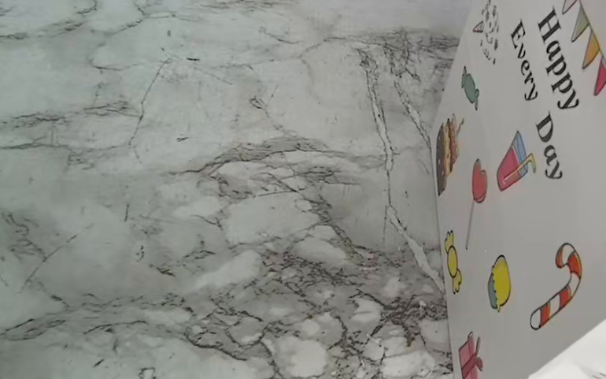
<question>What is the distance between the camera and the surface at (525, 315)?
A: 224 millimeters B: 450 millimeters</question>
<answer>A</answer>
<question>Need depth of the surface at (332, 325) from the camera.
A: 607 millimeters B: 1829 millimeters C: 349 millimeters D: 1053 millimeters</question>
<answer>C</answer>
<question>depth check: the surface at (595, 318) vs the surface at (182, 221), which is farther
A: the surface at (595, 318) B: the surface at (182, 221)</question>
<answer>B</answer>
<question>distance from camera to the surface at (328, 276)?
A: 225 millimeters B: 367 millimeters</question>
<answer>B</answer>
<question>Which one is less deep in the scene, the surface at (419, 362) or the surface at (285, 93)?
A: the surface at (419, 362) B: the surface at (285, 93)</question>
<answer>A</answer>
